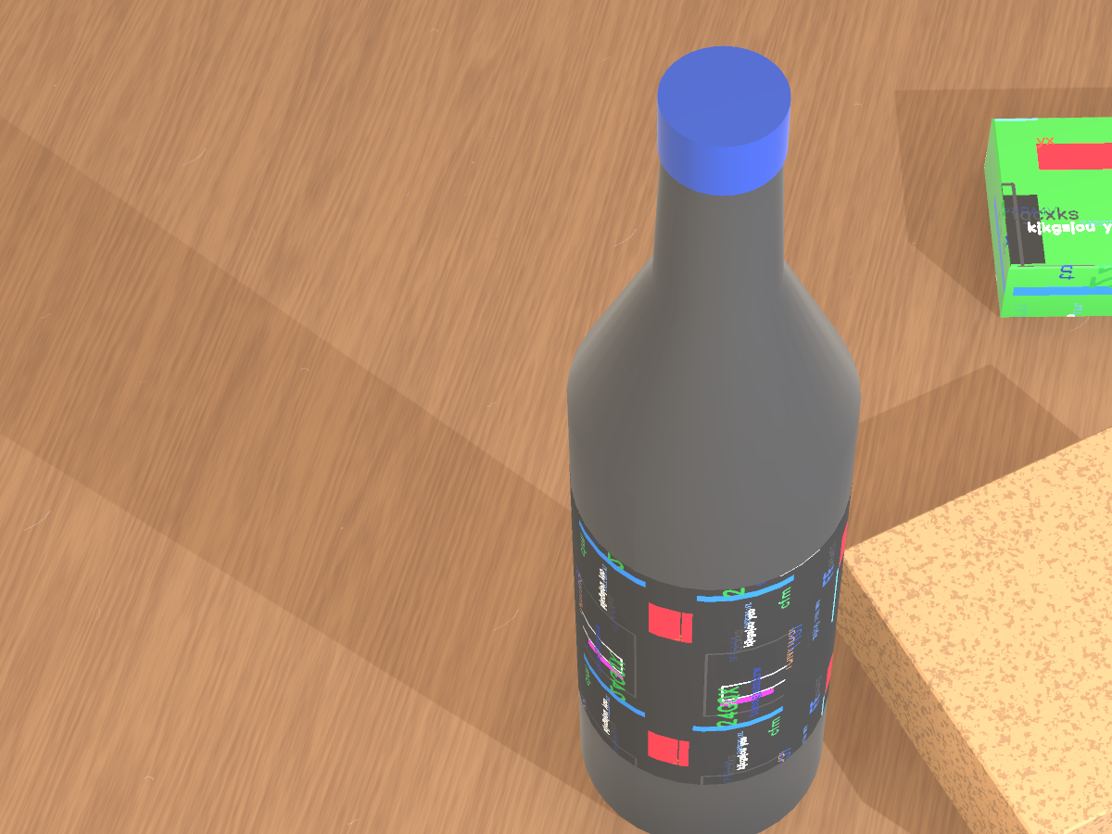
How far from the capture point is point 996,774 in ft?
2.65

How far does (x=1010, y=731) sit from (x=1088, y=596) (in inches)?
2.13

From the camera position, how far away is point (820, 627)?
768mm

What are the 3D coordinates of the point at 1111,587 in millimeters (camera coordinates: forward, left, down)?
(844, -170, 52)

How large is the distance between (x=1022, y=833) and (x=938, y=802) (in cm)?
5.1

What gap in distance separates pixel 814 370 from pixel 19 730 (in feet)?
1.05

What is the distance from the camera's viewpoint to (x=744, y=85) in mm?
621

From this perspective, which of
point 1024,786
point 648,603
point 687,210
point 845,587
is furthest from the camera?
point 845,587

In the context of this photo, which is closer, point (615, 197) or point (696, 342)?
point (696, 342)

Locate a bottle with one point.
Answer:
[710, 481]

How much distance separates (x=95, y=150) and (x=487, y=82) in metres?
0.15

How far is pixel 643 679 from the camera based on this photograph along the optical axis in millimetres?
771

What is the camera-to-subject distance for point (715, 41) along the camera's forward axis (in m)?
1.03

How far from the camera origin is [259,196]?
99.6cm

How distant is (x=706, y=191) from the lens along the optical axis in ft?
2.05

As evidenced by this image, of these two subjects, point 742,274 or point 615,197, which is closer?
point 742,274

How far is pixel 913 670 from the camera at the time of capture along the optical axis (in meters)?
0.83

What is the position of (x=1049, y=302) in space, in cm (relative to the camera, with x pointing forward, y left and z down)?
(94.8, -16.9, -3.9)
